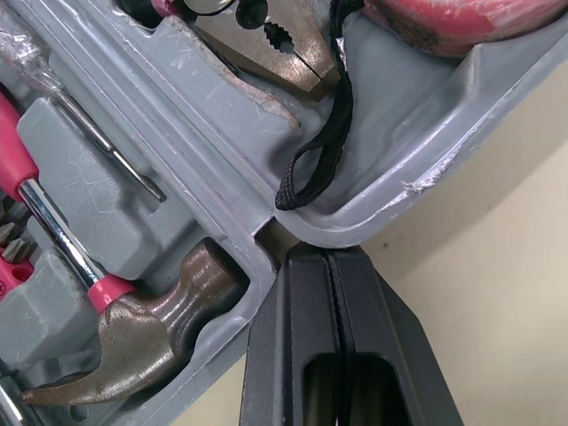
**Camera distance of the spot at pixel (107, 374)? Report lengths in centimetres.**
10.3

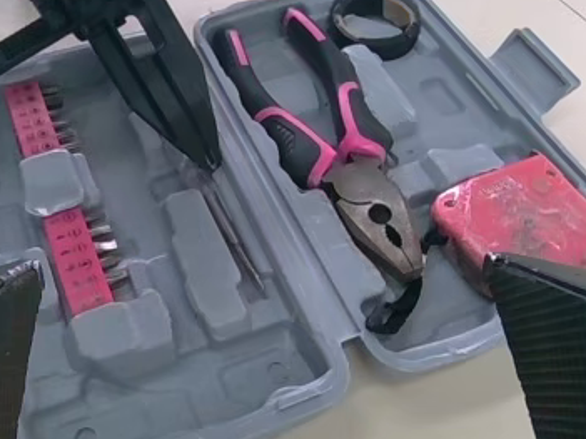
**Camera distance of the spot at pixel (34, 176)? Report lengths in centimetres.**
26.1

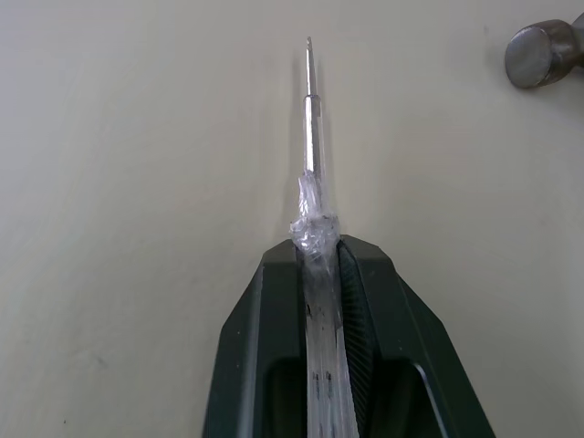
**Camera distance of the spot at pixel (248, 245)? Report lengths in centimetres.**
10.7

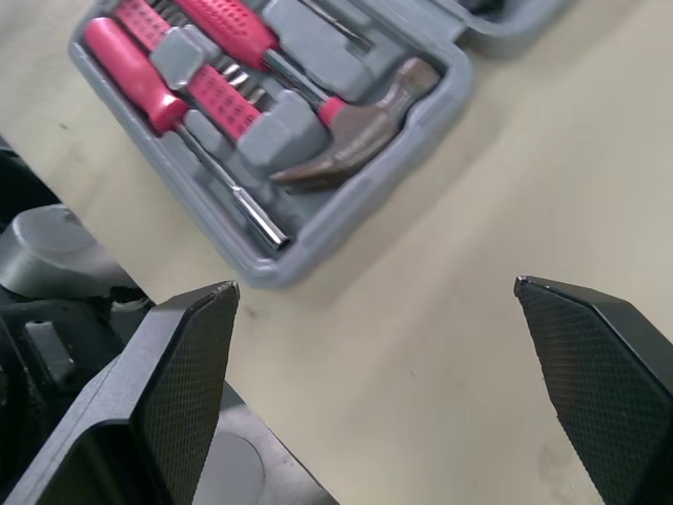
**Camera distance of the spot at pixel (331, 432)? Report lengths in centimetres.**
16.7

